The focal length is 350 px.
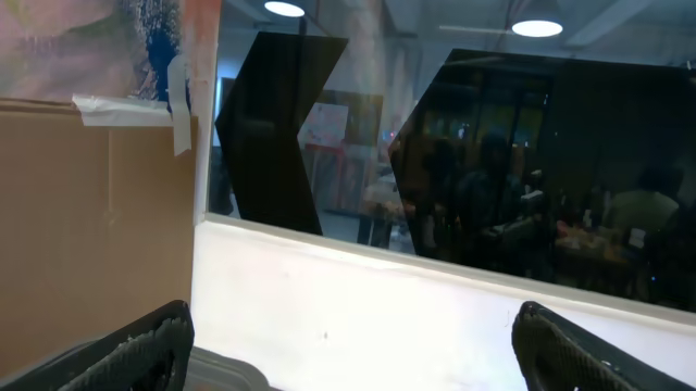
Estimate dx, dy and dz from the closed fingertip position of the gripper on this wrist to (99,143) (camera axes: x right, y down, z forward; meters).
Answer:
(-0.398, -0.117, 0.462)

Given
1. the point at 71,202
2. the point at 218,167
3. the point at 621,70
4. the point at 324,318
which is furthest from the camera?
the point at 218,167

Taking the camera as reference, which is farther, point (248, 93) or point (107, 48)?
point (248, 93)

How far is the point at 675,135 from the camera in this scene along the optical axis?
0.614 metres

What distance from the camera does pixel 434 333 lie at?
731mm

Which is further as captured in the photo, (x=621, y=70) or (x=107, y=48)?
(x=621, y=70)

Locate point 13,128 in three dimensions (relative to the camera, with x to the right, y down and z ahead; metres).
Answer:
(-0.425, -0.085, 0.442)

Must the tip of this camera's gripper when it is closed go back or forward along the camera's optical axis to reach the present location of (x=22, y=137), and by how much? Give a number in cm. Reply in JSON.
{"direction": "forward", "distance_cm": 35.6}

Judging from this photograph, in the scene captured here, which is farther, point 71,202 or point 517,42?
point 517,42

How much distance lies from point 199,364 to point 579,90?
2.560 feet

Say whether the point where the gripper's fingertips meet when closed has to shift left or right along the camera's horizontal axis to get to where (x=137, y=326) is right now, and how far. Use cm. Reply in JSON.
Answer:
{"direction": "left", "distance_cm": 4.5}

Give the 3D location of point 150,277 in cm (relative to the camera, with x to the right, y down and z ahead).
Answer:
(-40.6, 16.6, 71.3)

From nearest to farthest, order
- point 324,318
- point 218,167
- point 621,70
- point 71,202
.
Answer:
point 71,202, point 621,70, point 324,318, point 218,167

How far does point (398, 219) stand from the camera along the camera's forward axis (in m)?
0.753

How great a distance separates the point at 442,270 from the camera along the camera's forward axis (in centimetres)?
72.7

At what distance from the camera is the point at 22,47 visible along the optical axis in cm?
44.1

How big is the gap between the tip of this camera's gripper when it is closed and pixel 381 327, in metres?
0.711

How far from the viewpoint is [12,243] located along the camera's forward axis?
46.1 cm

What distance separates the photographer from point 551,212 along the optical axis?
0.677m

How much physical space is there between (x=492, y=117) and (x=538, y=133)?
90 millimetres

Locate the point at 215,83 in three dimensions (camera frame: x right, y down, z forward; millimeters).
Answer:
(-308, -260, 808)

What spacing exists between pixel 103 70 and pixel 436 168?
1.985 feet

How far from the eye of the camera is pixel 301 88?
76.8 centimetres

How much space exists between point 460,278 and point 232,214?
538mm

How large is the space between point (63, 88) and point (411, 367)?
0.791 meters

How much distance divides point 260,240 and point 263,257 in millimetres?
41

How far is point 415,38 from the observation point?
2.287 ft
